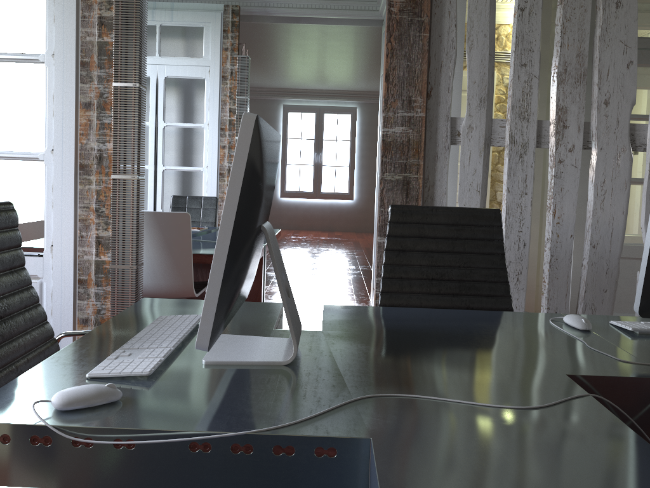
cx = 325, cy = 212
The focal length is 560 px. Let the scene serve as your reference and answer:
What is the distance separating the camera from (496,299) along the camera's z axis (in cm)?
203

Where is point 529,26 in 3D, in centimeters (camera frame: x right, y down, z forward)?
(86, -78, 237)

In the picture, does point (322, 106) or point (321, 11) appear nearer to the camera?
point (321, 11)

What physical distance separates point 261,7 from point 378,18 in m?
1.20

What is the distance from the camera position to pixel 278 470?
0.82 meters

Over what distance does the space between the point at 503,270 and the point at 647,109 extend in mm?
4915

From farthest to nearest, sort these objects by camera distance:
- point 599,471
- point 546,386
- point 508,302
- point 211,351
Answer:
1. point 508,302
2. point 211,351
3. point 546,386
4. point 599,471

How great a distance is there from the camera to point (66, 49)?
246cm

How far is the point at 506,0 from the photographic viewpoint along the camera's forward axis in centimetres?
576

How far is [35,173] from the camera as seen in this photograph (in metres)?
2.52

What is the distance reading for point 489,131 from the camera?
241 cm

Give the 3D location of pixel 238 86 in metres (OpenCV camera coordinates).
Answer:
(-0.84, -1.24, 5.51)

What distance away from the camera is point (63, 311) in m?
2.52

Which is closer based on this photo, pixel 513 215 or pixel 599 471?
pixel 599 471

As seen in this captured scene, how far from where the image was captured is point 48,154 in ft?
8.18

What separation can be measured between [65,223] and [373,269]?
3.78 m

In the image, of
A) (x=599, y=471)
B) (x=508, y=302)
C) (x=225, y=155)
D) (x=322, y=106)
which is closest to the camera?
(x=599, y=471)

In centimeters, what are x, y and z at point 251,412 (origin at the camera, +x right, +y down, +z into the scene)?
(-12, 32, 90)

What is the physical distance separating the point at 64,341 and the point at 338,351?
5.89 feet

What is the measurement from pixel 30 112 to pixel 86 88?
0.29 metres

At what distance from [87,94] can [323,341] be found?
5.73ft

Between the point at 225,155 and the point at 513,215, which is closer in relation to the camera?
the point at 513,215

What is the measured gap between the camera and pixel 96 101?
2.46 metres
